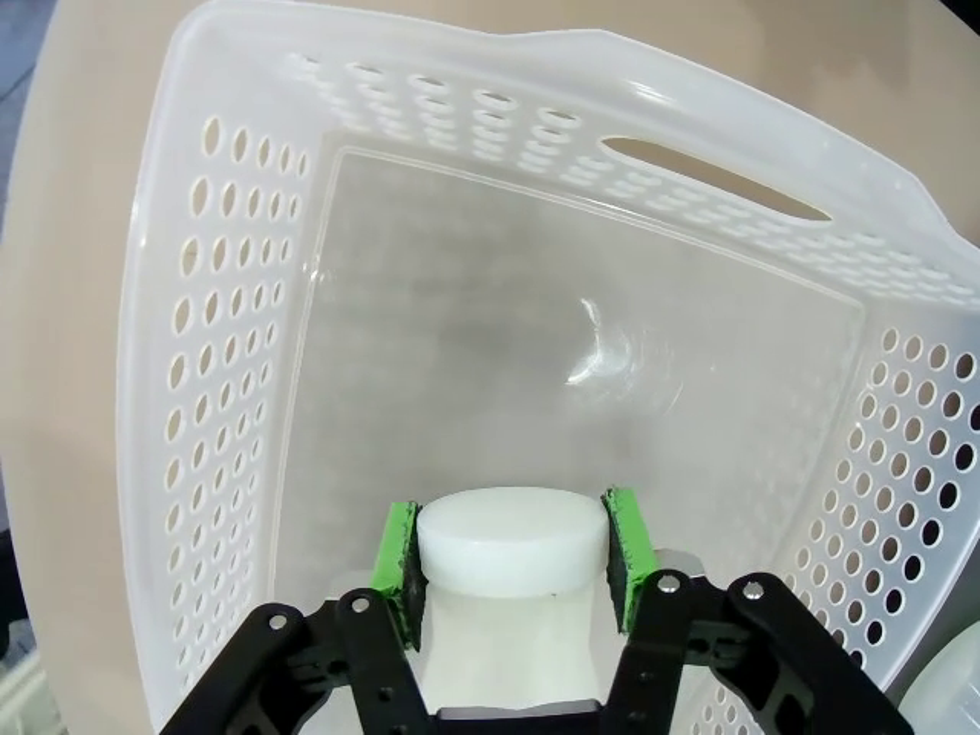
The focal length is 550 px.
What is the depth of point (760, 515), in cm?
18.2
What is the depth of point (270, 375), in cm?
15.9
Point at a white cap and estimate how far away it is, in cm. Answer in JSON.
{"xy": [492, 542], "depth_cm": 13.0}
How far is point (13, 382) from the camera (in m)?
0.17
